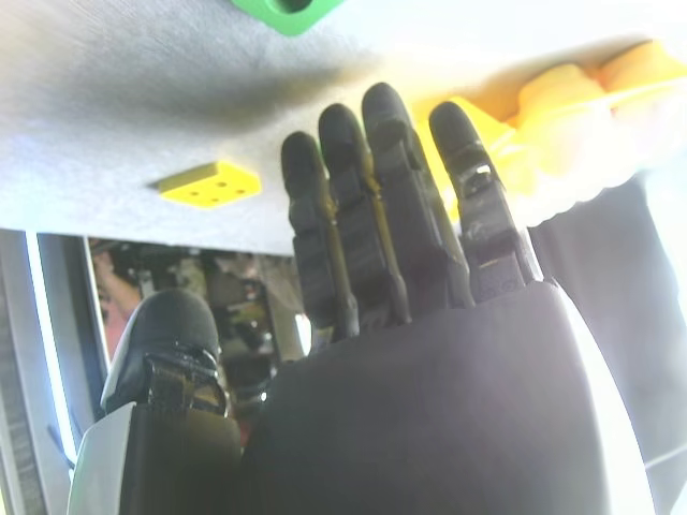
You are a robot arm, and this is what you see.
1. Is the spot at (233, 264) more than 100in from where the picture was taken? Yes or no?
no
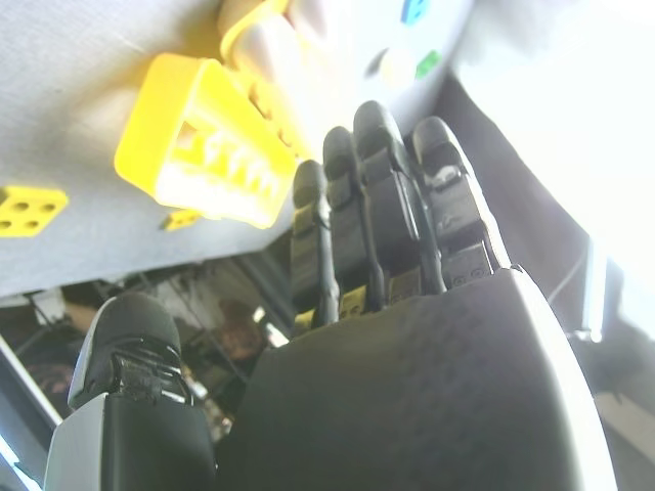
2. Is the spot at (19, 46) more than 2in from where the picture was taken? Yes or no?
yes
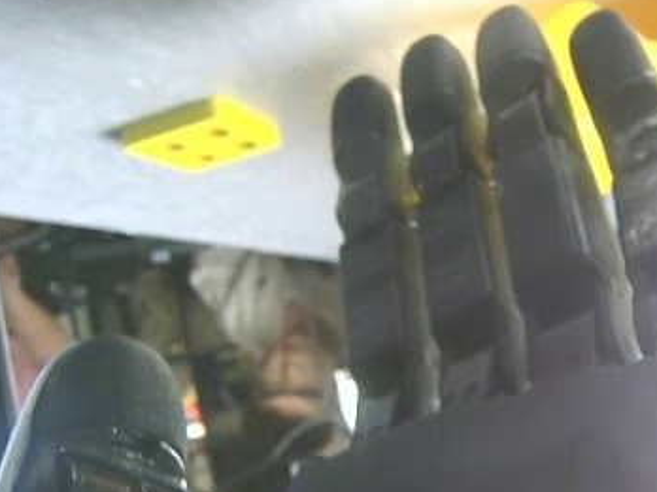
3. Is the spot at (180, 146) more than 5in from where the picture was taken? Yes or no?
yes
